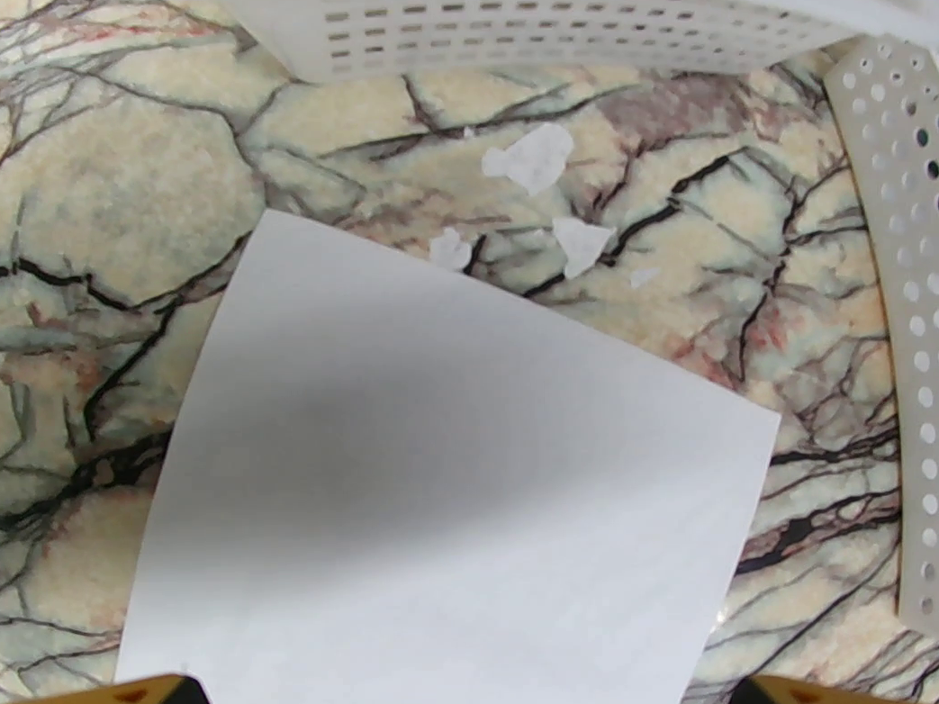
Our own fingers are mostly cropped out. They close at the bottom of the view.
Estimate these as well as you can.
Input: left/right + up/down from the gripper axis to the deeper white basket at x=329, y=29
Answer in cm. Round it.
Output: left: 3, up: 12
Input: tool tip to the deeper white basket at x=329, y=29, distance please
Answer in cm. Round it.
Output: 18
